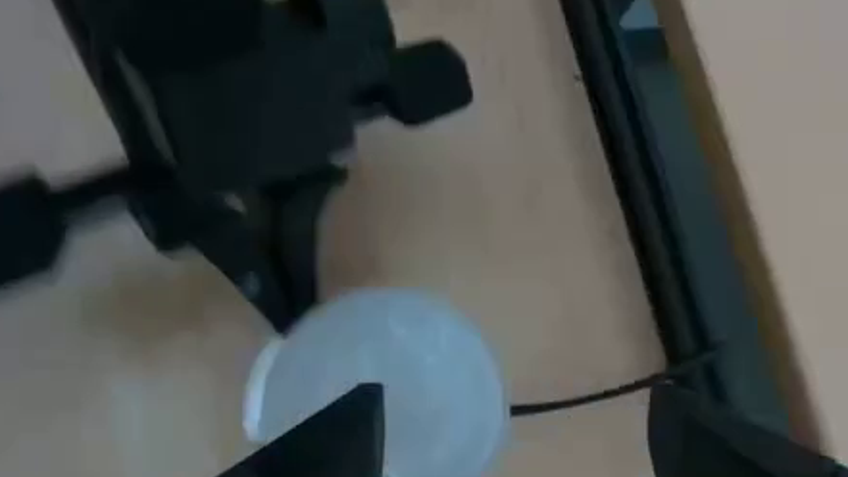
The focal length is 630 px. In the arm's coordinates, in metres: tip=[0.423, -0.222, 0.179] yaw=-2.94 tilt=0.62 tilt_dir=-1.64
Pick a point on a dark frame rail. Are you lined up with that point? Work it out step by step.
Dark frame rail: at (643, 162)
Spot straight below the gripper: (406, 427)
Error right in the image ≈ 0.113 m
Error up in the image ≈ 0.127 m
Image right, in the arm's axes = (cos(yaw), sin(yaw)) = (cos(-2.94), sin(-2.94)) = (-0.980, -0.200)
Image up, in the arm's axes = (-sin(yaw), cos(yaw)) = (0.200, -0.980)
Move = error right × image right + error up × image up = 0.113 × (-0.980, -0.200) + 0.127 × (0.200, -0.980) = (-0.085, -0.147) m
Target = tip + move = (0.423, -0.222) + (-0.085, -0.147) = (0.338, -0.369) m
Distance to move = √((-0.085)² + (-0.147)²) = 0.170 m
Lined up (within 0.02 m)? 0.170 ≥ 0.02, so no
